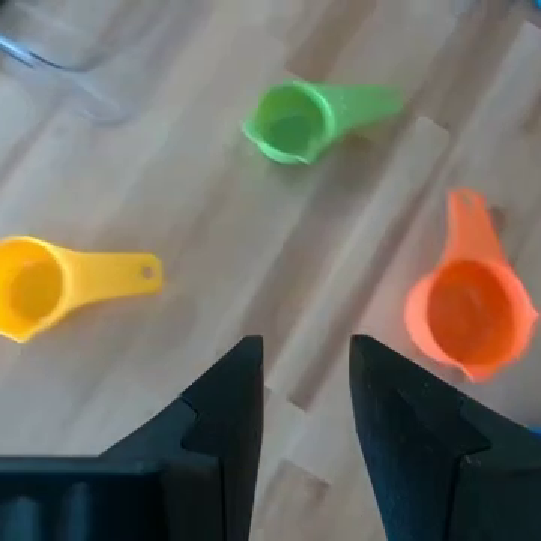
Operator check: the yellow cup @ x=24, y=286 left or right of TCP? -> left
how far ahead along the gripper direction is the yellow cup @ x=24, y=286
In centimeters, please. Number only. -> 25.9
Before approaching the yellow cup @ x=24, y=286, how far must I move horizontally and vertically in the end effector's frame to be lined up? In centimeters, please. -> left: 20.2; down: 8.3
